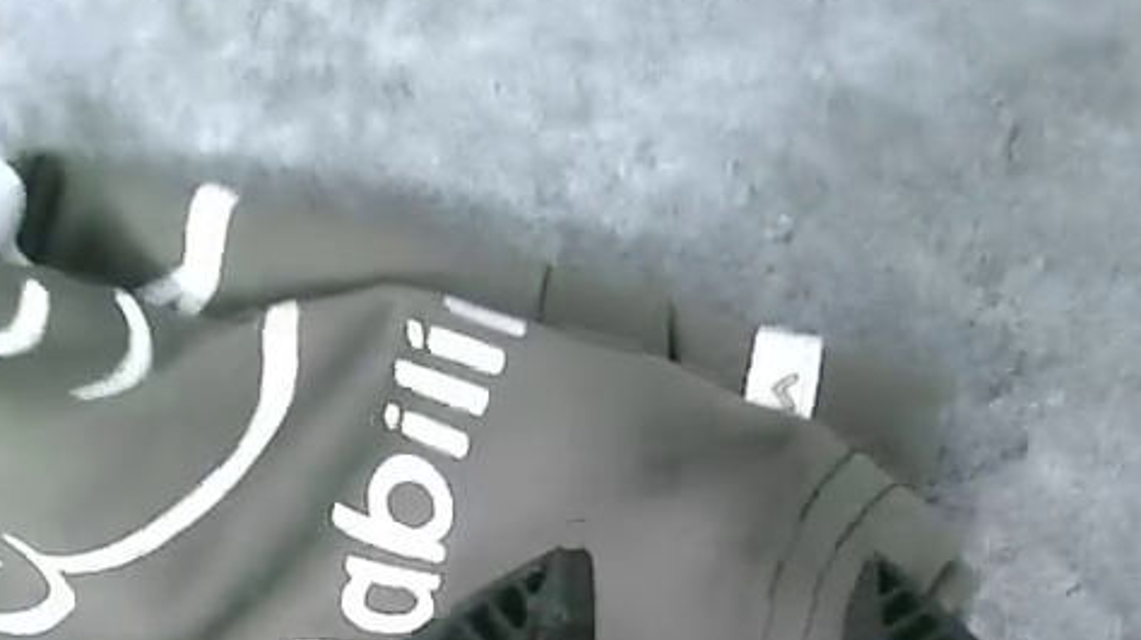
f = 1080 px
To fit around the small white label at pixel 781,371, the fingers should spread one centimetre.
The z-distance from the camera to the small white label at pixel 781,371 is sixteen centimetres.
